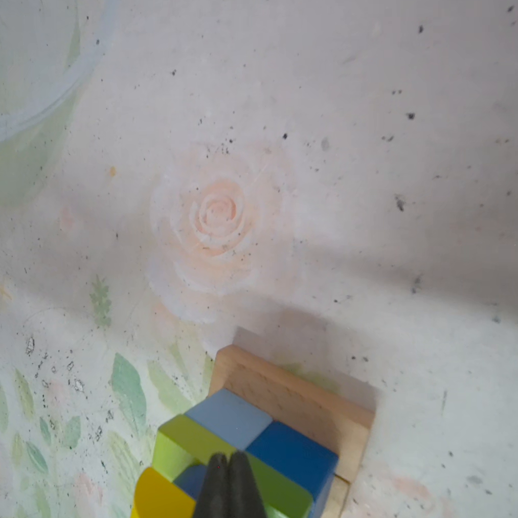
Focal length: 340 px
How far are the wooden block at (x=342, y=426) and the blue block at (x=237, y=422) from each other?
about 0.044 m
